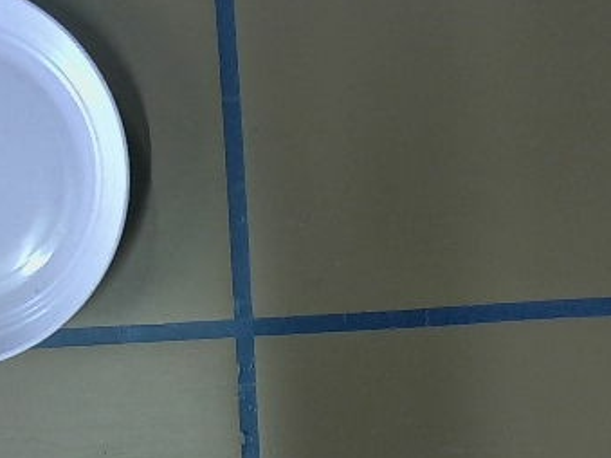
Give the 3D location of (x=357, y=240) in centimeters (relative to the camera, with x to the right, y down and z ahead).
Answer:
(2.8, 0.6, 44.3)

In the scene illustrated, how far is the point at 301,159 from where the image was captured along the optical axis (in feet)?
1.44

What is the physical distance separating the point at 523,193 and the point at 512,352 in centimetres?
8.5

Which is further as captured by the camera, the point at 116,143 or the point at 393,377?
the point at 393,377

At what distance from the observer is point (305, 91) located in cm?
43.8

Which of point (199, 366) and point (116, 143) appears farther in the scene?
point (199, 366)

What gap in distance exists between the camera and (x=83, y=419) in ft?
1.45

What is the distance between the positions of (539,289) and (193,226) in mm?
186

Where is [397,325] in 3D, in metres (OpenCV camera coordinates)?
(0.049, 0.051, 0.446)

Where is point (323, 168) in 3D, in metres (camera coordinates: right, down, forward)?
(0.009, -0.032, 0.441)

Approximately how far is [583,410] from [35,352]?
29.5 cm

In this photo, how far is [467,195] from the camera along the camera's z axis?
44.4 centimetres

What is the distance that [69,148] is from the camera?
433 mm

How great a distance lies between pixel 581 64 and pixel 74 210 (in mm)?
275

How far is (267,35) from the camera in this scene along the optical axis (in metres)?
0.44

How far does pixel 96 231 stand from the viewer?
0.42 m

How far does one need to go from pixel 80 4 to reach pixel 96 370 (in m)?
0.19

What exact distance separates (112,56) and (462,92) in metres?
0.18

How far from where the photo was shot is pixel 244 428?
0.45 metres

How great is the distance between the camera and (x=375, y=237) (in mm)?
443
